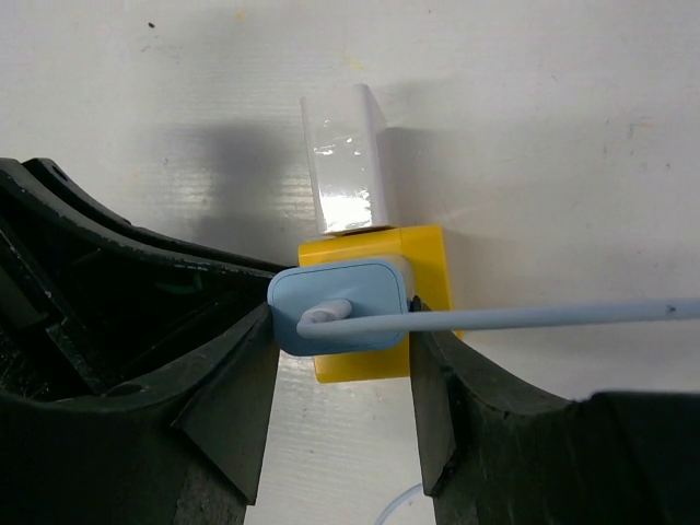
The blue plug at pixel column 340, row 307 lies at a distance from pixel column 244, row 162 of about 0.127m.
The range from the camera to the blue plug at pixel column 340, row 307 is 0.127m.
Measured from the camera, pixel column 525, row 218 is 0.199m away.
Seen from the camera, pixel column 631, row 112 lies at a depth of 0.187m.
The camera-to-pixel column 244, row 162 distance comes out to 0.222m.
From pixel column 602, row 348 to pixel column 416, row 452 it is 0.103m.
